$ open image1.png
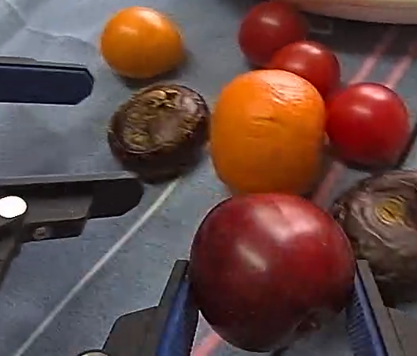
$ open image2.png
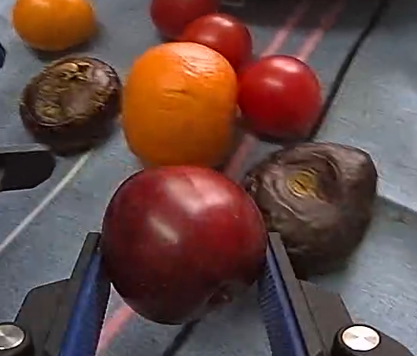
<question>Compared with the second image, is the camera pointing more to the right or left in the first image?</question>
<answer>left</answer>
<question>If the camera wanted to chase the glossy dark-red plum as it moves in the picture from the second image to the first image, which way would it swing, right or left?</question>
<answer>right</answer>
